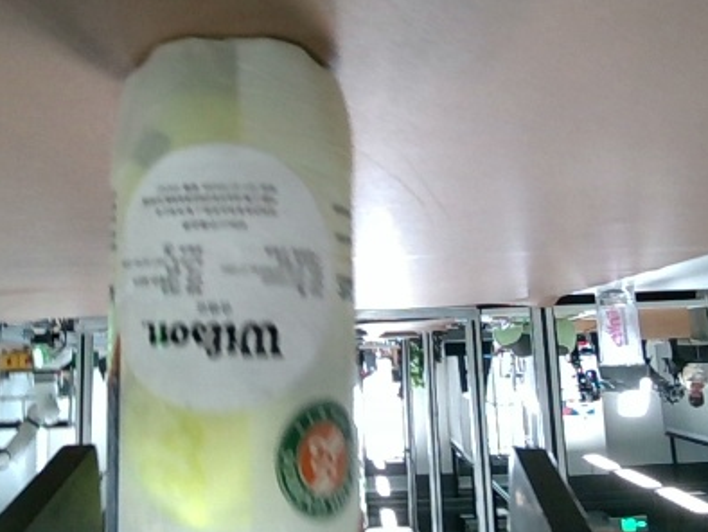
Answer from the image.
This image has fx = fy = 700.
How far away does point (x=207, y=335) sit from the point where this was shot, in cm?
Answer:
Approx. 18.0 centimetres
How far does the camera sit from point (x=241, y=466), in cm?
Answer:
Approx. 17.6 centimetres
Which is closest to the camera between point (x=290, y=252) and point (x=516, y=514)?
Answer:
Point (x=516, y=514)
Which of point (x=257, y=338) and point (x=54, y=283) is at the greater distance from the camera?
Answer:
Point (x=54, y=283)
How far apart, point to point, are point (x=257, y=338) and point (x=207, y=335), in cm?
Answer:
Approx. 1.3 centimetres
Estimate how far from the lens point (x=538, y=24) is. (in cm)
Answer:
Approx. 19.7 centimetres
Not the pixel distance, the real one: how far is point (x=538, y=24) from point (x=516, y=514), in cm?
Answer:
Approx. 13.2 centimetres
